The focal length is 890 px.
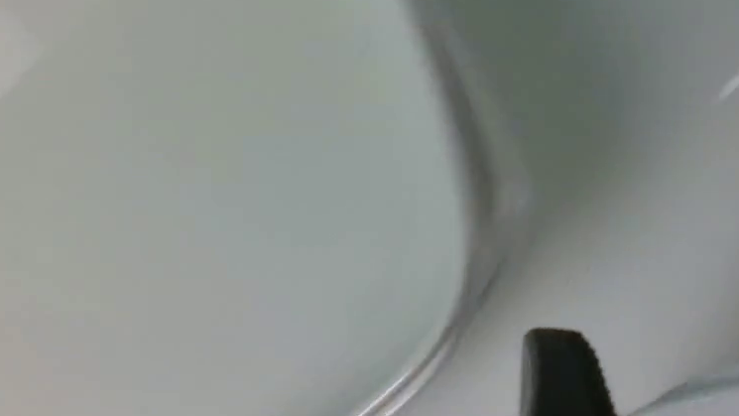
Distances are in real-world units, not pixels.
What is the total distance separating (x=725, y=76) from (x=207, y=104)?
17.0 cm

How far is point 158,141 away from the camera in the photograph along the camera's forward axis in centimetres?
30.9

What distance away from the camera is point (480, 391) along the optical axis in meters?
0.304

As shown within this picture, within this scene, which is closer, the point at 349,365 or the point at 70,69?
the point at 349,365

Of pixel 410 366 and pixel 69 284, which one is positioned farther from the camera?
pixel 69 284

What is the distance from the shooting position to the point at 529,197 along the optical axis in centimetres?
30.7

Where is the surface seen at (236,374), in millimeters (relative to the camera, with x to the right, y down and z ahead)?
(-39, 49, 269)

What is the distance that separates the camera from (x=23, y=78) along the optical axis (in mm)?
338

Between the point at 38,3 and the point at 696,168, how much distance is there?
0.791 ft

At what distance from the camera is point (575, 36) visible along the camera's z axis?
0.310 metres

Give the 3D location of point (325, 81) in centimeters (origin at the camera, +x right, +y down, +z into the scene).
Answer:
(-1.3, -3.9, 27.2)

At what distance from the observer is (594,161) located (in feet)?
0.984

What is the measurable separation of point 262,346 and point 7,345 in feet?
0.349

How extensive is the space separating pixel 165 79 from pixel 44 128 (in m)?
0.055

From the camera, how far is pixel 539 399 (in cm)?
9.8

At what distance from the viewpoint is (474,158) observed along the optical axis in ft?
0.820

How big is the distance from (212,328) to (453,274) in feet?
0.285

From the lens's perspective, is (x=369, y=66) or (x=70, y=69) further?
(x=70, y=69)

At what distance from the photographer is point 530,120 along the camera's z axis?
1.026 ft

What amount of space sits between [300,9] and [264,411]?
122 mm

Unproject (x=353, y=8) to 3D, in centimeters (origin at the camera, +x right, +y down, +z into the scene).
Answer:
(-0.5, -5.9, 26.1)
